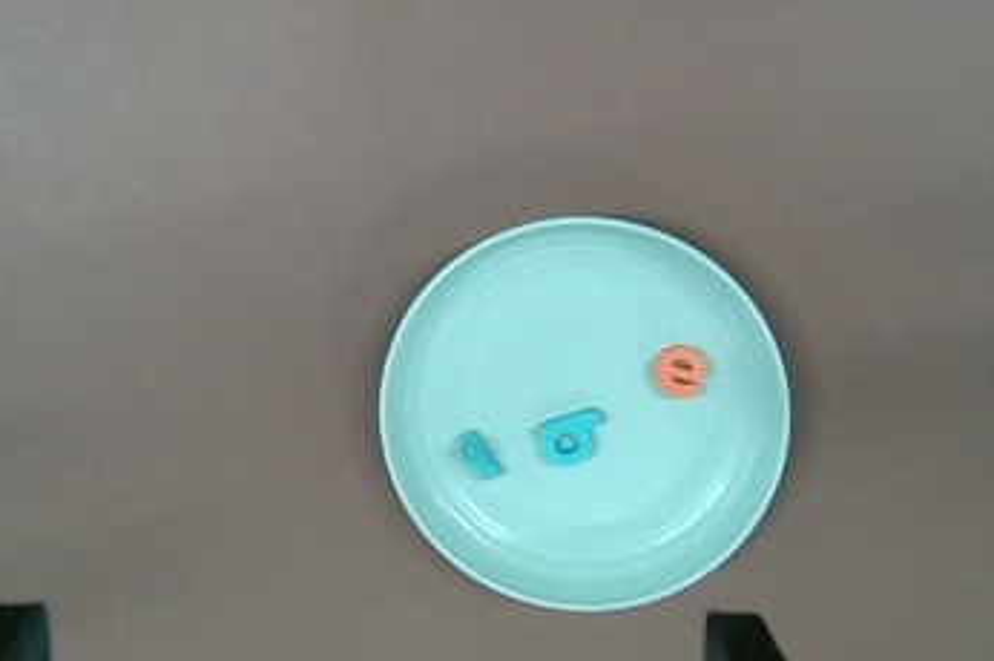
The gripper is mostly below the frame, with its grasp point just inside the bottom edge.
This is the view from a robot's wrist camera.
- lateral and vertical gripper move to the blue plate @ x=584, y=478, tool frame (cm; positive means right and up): [8, -11]
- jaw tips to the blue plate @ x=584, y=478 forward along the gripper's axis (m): 0.39
